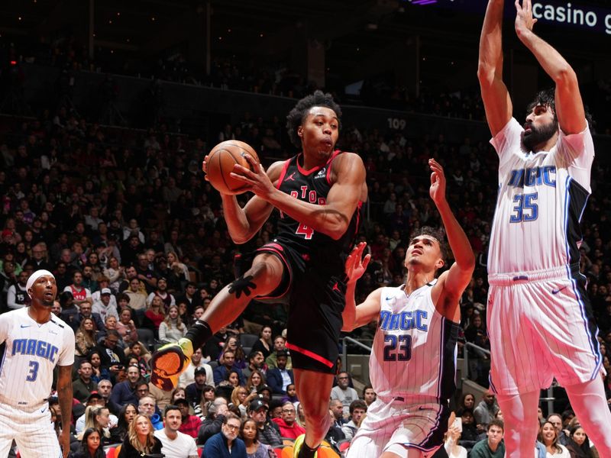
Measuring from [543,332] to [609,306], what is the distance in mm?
15037

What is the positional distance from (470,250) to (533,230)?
857 mm

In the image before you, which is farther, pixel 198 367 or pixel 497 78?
pixel 198 367

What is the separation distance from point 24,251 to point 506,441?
10.7 m

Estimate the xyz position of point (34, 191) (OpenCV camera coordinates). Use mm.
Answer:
(-4920, -673, 15688)

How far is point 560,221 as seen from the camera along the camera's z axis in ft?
14.9

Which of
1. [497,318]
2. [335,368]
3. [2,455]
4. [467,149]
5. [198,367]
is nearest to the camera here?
[497,318]

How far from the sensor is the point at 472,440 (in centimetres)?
1267

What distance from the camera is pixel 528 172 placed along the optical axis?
187 inches

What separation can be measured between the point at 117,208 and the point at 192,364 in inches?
202

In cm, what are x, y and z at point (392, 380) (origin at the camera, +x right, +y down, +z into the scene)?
(57, 100, 567)

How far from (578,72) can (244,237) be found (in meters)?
28.1

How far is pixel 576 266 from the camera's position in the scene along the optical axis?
15.0 ft

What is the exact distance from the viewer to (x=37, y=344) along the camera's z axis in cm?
809

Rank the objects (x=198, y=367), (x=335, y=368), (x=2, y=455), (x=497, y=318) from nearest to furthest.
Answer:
(x=497, y=318) < (x=335, y=368) < (x=2, y=455) < (x=198, y=367)

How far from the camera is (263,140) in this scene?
21.9 meters

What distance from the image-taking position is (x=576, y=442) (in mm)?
12352

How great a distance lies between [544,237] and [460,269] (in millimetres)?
1007

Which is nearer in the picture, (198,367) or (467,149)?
(198,367)

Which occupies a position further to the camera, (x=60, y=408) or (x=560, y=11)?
(x=560, y=11)

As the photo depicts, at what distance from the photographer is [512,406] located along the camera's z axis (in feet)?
14.9

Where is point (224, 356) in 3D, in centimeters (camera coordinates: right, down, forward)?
(-119, 188, 1268)

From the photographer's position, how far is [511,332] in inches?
179
